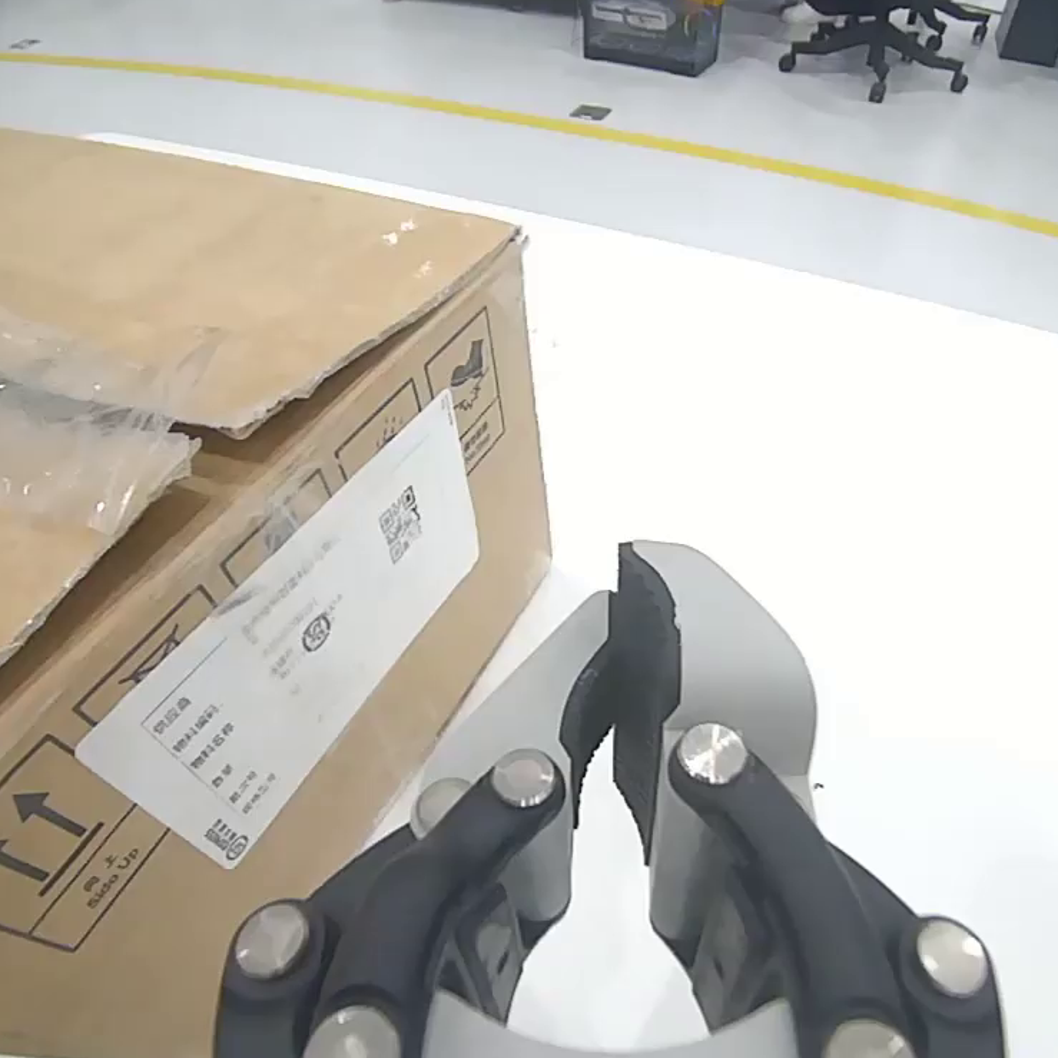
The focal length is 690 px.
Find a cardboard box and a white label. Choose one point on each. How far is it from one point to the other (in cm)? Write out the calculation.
Cardboard box: at (153, 536), depth ≈ 14.4 cm
White label: at (224, 730), depth ≈ 16.8 cm
Difference across the image ≈ 4.6 cm
Depth difference = 16.8 - 14.4 = 2.4 cm
Total distance = √(difference across the image² + depth difference²) = √(4.6² + 2.4²) = 5.2 cm
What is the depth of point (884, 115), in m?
2.270
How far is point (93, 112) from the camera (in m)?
2.206
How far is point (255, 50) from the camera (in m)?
2.518
